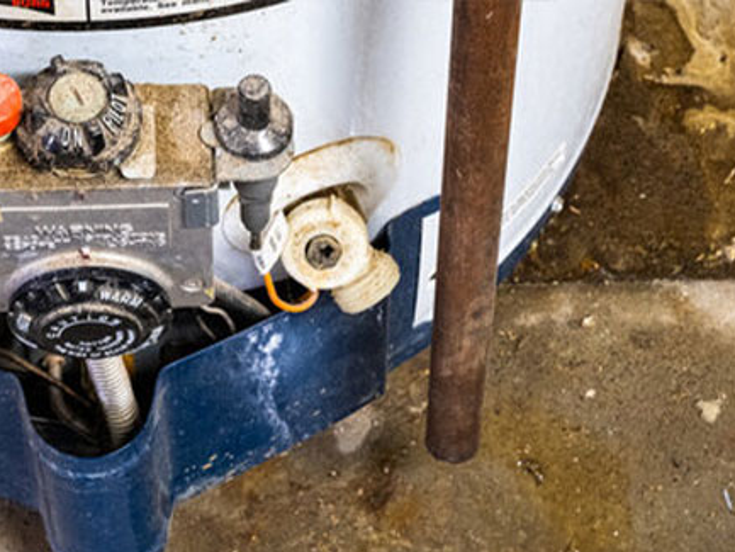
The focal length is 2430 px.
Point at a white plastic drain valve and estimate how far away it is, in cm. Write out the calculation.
Location: (338, 255)
Edge pixels: (294, 209), (381, 299)
Apparent size = sqrt((381 - 294)**2 + (299 - 209)**2) = 125 px
Actual size ~ 5.2 cm
Distance from the camera = focal length * actual size / apparent size = 2430 * 5.2 / 125 = 101.1 cm
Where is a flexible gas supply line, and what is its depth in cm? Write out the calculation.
Location: (116, 396)
Edge pixels: (104, 359), (128, 442)
Apparent size = sqrt((128 - 104)**2 + (442 - 359)**2) = 86 px
Actual size ~ 3.6 cm
Distance from the camera = focal length * actual size / apparent size = 2430 * 3.6 / 86 = 101.7 cm
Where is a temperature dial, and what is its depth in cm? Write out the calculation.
Location: (89, 313)
Edge pixels: (9, 313), (168, 311)
Apparent size = sqrt((168 - 9)**2 + (313 - 311)**2) = 159 px
Actual size ~ 6.1 cm
Distance from the camera = focal length * actual size / apparent size = 2430 * 6.1 / 159 = 93.2 cm
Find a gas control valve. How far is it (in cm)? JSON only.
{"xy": [92, 199], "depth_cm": 89.3}
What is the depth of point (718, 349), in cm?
119.9
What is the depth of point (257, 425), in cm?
109.8
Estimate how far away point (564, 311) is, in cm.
121.5
